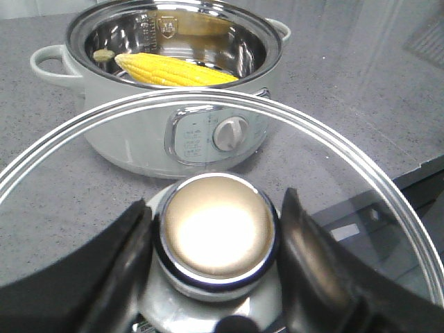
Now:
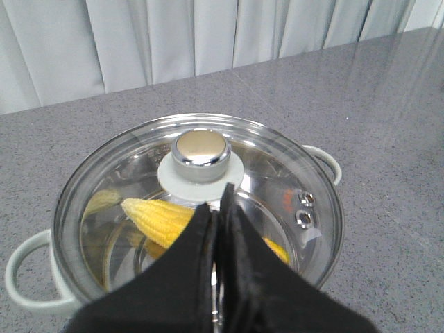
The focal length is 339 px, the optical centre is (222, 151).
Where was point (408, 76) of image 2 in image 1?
[369, 16]
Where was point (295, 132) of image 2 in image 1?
hidden
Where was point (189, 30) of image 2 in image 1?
out of view
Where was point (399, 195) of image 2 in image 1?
[344, 88]
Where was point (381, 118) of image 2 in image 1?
[339, 42]
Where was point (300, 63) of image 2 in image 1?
[275, 1]
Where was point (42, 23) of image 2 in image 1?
out of view
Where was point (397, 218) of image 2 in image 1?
[340, 101]
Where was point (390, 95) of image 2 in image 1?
[351, 27]
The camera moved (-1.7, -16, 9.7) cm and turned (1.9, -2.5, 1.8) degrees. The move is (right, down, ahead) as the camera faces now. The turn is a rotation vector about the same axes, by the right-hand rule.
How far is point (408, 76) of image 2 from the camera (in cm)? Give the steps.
Same point in image 1: (369, 16)
Lens distortion: small
Corrected for the turn = (369, 16) rotated by (-1.9, 2.5, -1.8) degrees = (381, 22)
Shift in y = 22 - 76 = -54 px
Pixels from centre = 22 - 151 = -129 px
Depth = (focal length × move down - pixels from centre × move ahead) / shift = (339 × (-16) - (-129) × 9.7) / (-54) = (-5424 - (-1251.3)) / (-54) = -4172.7 / (-54) = 77.3 cm
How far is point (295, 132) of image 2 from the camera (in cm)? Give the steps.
Same point in image 1: hidden, so can't triangulate
Estimated depth ≈ 60.1 cm
